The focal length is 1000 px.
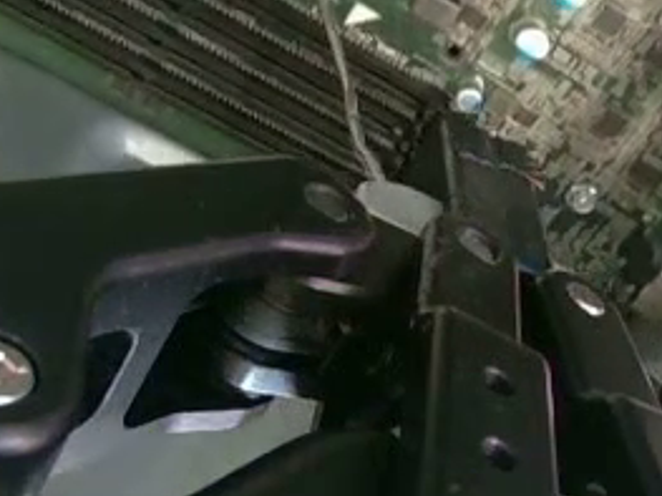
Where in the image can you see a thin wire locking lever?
(343, 69)

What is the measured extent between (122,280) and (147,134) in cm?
17.3

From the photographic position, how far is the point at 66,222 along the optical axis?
8.8 centimetres

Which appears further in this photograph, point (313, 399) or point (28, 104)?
point (28, 104)

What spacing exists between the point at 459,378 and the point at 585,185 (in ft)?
0.57

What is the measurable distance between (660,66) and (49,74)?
0.487 feet

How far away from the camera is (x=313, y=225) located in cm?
10.6

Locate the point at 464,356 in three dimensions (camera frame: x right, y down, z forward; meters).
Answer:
(0.012, 0.010, 0.092)

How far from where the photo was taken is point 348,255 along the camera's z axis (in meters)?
0.11

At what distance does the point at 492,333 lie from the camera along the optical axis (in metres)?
0.10

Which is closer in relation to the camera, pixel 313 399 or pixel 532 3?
pixel 313 399

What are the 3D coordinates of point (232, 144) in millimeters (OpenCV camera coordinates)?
(-24, -26, 255)

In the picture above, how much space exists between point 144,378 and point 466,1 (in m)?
0.15

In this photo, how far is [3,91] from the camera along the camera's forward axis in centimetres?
23.9

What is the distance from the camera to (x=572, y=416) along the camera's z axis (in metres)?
0.10

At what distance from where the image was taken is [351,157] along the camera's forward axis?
252 millimetres

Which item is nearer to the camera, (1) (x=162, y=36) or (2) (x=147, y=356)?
(2) (x=147, y=356)

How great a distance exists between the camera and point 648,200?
0.25 m
